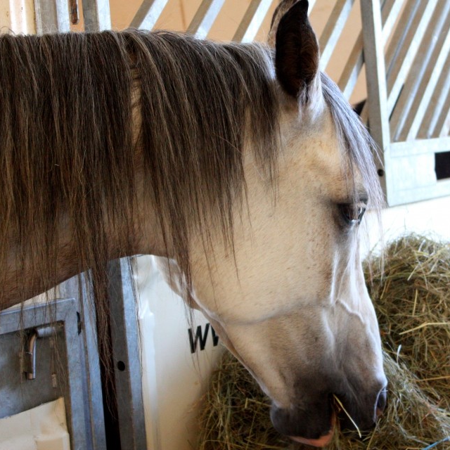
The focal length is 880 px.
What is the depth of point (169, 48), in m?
1.612
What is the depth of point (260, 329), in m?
1.693
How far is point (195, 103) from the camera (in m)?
1.596
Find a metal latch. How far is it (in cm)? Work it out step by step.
Position in the image: (33, 348)
Opposite edges: (24, 373), (46, 325)
Span in the image = √((46 - 24)² + (373 - 325)²) = 53 px
Physical span ≈ 10.7 cm
Distance from the camera = focal length × physical span / span in the image = 880 × 10.7 / 53 = 177.7 cm
